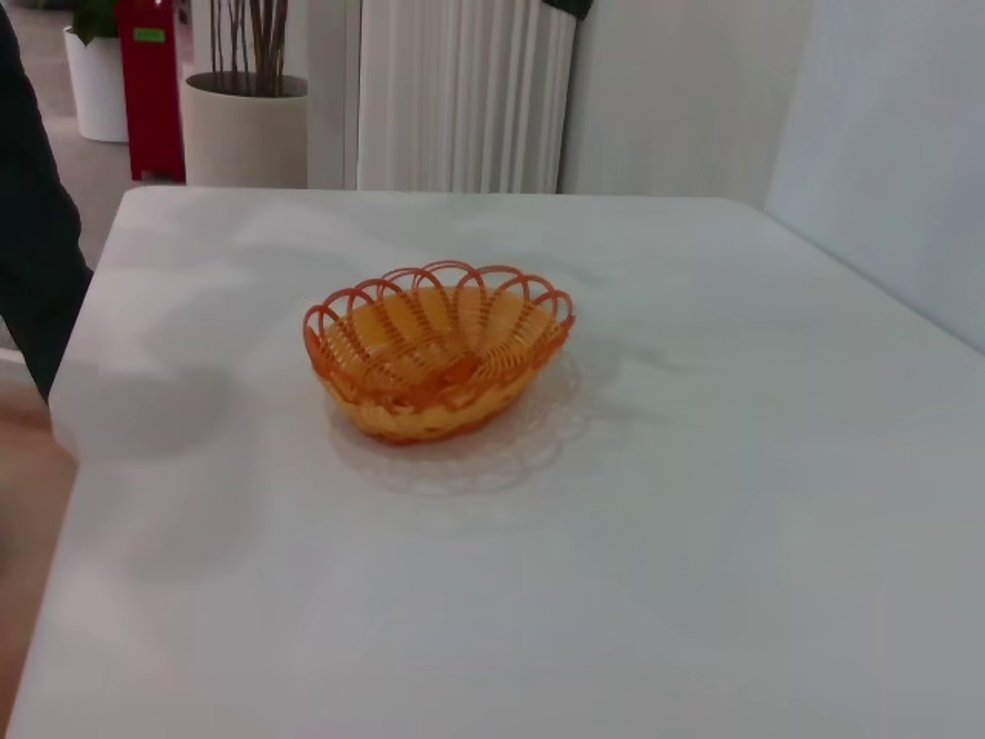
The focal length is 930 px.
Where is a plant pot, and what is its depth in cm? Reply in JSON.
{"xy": [243, 142], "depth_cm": 218.6}
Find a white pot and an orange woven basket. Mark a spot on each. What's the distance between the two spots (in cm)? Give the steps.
White pot: at (97, 62), depth ≈ 323.0 cm
Orange woven basket: at (422, 353), depth ≈ 54.6 cm
Gap in the image plane ≈ 170.3 cm
Depth gap = 323.0 - 54.6 = 268.4 cm
Distance = √(gap in the image plane² + depth gap²) = √(170.3² + 268.4²) = 317.9 cm
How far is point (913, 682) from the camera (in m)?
0.357
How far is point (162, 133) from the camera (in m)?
3.074
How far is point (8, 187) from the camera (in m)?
1.241
